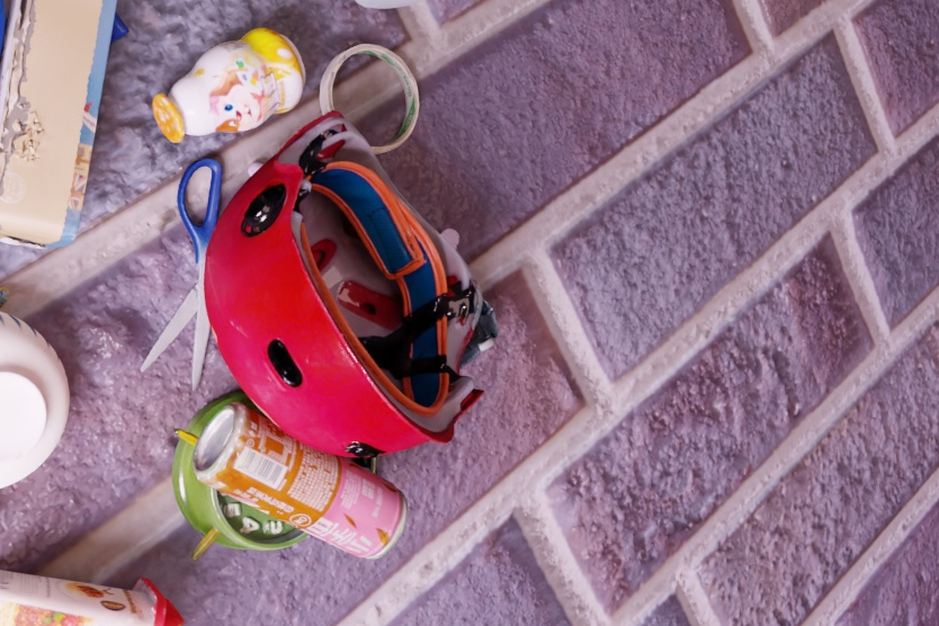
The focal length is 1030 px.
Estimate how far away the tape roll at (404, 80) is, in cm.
81.8
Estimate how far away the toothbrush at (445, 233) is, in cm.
80.9
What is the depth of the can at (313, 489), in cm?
70.1
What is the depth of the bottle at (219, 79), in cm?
73.3
